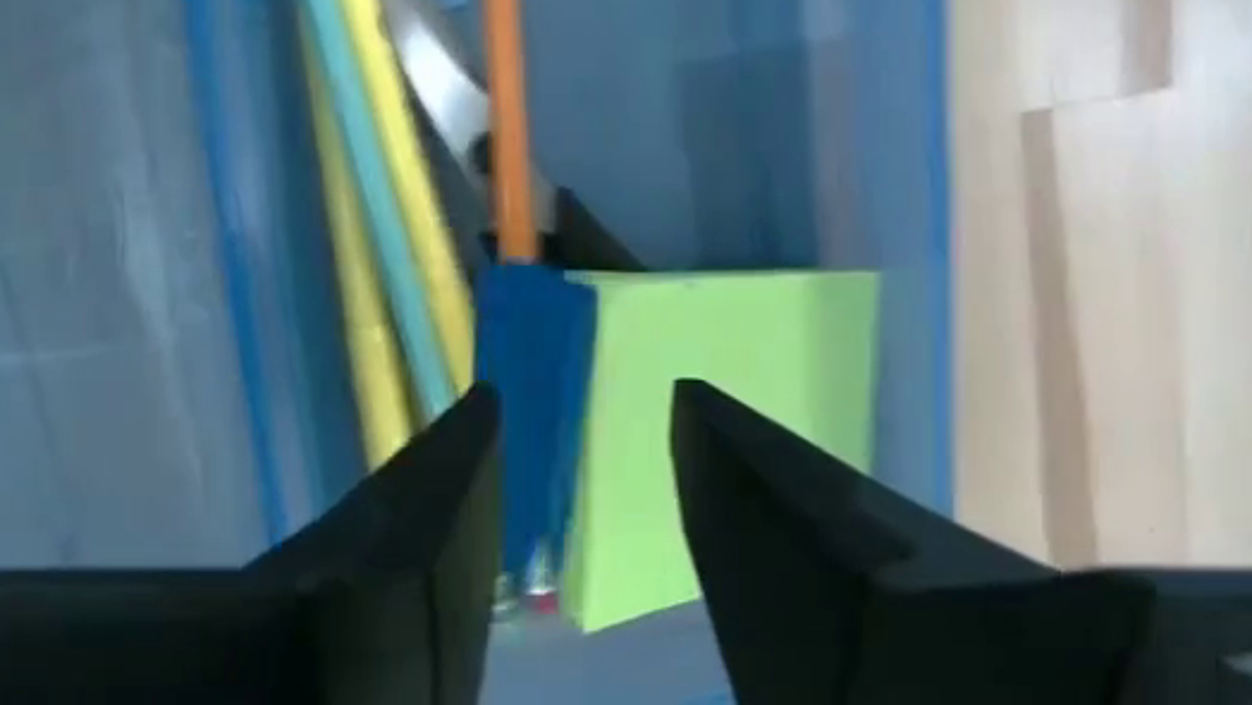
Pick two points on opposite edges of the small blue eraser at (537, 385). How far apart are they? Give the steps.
Physical size ≈ 6.9 cm
Edges: (537, 266), (537, 589)
Apparent size = 589 - 266 = 323 px
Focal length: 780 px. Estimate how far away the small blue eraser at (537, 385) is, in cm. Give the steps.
Depth = focal length · physical size / apparent size = 780 · 6.9 / 323 = 16.7 cm
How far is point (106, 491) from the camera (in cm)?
18.7
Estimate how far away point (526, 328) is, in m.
0.165
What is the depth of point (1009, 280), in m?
0.202
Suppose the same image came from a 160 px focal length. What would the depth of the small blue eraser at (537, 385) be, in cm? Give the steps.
Depth = focal length · physical size / apparent size = 160 · 6.9 / 323 = 3.4 cm
